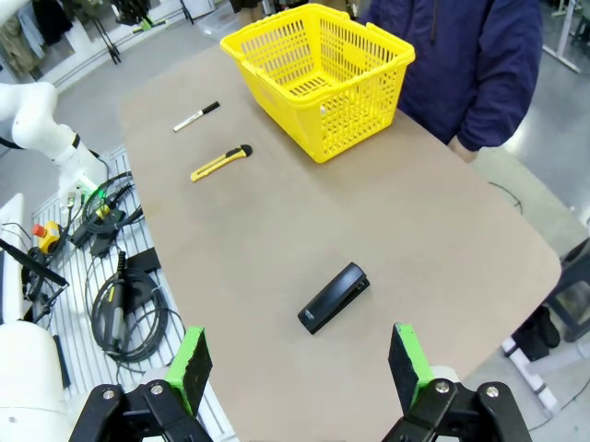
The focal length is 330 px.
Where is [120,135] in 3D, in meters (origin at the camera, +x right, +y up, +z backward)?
(-1.431, 0.760, -2.406)

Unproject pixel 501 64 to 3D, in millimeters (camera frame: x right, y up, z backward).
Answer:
(433, 346, -550)

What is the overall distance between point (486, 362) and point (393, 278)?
1.019 metres

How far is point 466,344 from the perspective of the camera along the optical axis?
1.402ft

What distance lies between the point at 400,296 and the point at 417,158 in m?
0.283

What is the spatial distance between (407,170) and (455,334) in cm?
31.4

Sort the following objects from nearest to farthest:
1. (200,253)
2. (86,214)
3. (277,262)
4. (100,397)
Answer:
(100,397)
(277,262)
(200,253)
(86,214)

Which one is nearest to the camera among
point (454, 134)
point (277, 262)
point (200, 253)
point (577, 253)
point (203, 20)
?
point (277, 262)

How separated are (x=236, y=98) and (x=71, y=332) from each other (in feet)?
2.507

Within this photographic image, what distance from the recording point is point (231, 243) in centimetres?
59.3

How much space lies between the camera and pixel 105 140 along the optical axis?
2.429 metres

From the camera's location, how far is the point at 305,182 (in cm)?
63.2

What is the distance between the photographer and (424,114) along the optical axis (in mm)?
778

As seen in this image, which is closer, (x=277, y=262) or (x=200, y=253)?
(x=277, y=262)

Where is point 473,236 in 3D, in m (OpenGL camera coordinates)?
(0.301, -0.013, -0.511)

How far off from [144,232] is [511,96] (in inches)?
37.93

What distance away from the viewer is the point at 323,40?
0.718m

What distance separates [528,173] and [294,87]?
5.093ft

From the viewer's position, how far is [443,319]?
45.5 cm

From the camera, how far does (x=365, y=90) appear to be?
1.708 ft

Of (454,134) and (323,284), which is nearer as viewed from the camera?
(323,284)

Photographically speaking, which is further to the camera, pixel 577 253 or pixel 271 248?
pixel 577 253

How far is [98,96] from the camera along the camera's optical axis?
292.9 cm
